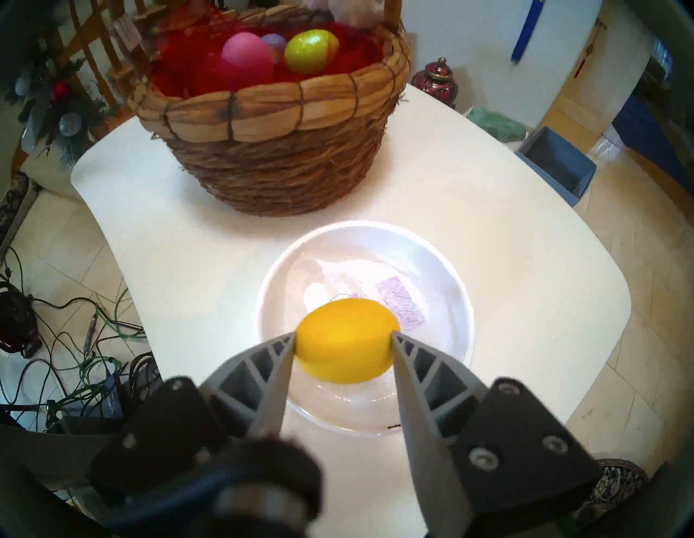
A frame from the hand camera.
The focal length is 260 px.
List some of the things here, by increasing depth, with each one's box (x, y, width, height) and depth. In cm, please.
- pink egg: [221, 32, 53, 55], 16.2 cm
- brown wicker basket: [128, 0, 284, 216], 17.3 cm
- purple egg: [261, 34, 26, 30], 20.7 cm
- white bowl: [255, 221, 219, 214], 21.0 cm
- red decorative jar: [411, 57, 47, 52], 102.4 cm
- green bag: [466, 107, 61, 36], 102.8 cm
- gray plastic bin: [516, 127, 80, 80], 113.2 cm

